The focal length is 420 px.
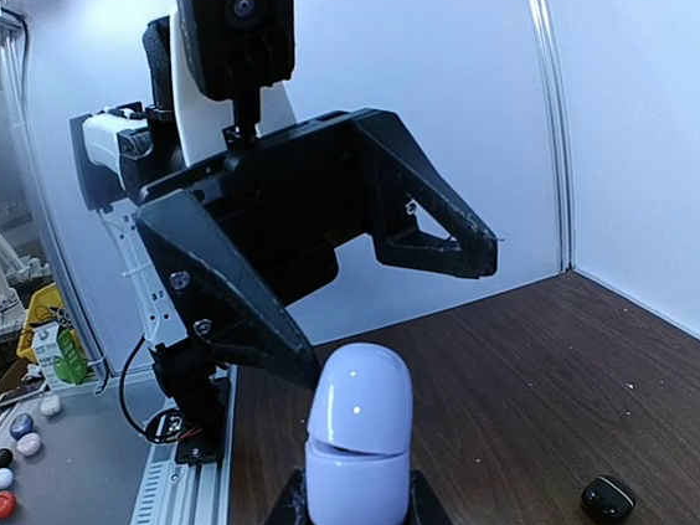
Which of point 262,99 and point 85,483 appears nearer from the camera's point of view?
point 262,99

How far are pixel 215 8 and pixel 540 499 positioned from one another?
460 mm

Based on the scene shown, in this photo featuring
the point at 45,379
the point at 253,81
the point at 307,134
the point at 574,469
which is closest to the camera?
the point at 253,81

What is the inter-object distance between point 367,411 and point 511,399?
50.2cm

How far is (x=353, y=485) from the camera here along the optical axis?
6.9 cm

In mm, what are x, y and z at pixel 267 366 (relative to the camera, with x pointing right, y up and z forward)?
(-25, -31, 122)

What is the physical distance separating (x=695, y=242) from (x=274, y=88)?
0.66 metres

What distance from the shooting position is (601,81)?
619mm

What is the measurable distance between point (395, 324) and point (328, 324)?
0.12 m

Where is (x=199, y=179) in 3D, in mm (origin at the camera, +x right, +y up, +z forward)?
(-59, 33, 156)

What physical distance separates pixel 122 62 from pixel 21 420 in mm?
671

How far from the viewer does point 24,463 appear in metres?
0.50

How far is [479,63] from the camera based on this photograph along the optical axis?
28.16 inches

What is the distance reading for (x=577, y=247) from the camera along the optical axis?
2.704 feet

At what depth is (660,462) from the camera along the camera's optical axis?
1.088ft

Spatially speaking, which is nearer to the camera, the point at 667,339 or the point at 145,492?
the point at 145,492

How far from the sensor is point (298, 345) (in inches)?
3.82

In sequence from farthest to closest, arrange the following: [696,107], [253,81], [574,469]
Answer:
1. [696,107]
2. [574,469]
3. [253,81]

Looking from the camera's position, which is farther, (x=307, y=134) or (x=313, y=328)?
(x=313, y=328)

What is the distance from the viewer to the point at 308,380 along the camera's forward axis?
0.10 meters

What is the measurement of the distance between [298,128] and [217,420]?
516 mm

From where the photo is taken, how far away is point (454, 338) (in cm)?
67.6

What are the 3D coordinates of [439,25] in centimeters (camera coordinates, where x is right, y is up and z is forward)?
(16.5, 43.7, 68.0)
